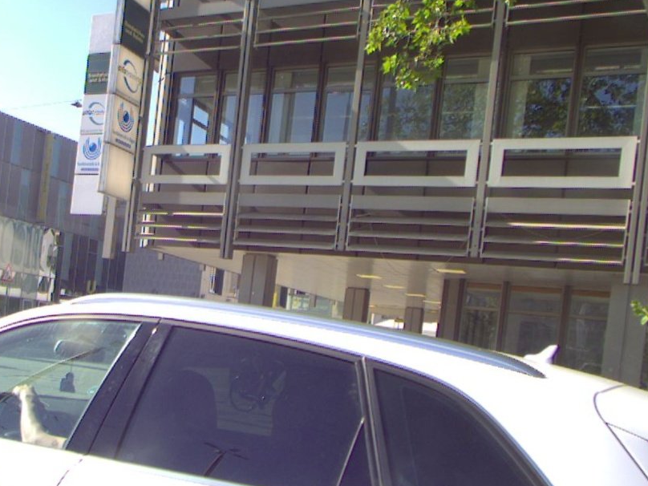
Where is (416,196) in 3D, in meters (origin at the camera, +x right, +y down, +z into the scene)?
(1.73, -0.83, 16.39)

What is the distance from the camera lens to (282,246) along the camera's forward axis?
1625cm

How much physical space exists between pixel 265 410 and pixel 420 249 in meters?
13.3

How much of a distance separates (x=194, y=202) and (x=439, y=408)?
15.5m

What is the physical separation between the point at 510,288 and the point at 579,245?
4597mm

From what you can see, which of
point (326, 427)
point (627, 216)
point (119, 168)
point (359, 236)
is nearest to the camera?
point (326, 427)

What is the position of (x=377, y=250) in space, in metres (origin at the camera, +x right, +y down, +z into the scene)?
(0.95, 0.17, 15.59)

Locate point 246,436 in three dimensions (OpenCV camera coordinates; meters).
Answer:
(-0.24, 0.58, 2.44)

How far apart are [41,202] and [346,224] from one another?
60.2m

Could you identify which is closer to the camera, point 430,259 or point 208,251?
point 430,259

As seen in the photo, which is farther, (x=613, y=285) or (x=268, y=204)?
(x=613, y=285)

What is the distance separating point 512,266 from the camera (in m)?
16.0

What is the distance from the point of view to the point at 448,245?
53.5 ft

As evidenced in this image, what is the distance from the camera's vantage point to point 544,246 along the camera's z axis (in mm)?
15735

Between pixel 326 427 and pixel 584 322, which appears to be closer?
pixel 326 427

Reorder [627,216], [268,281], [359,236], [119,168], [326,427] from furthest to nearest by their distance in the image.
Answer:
[268,281] > [119,168] > [359,236] > [627,216] > [326,427]

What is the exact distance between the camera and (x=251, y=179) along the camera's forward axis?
55.1 ft

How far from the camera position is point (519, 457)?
2.54 m

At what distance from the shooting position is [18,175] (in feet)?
222

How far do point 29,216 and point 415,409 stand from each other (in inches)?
2849

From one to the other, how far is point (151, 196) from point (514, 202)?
7.58 metres

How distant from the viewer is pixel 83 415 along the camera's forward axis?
115 inches

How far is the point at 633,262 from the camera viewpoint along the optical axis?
14169mm
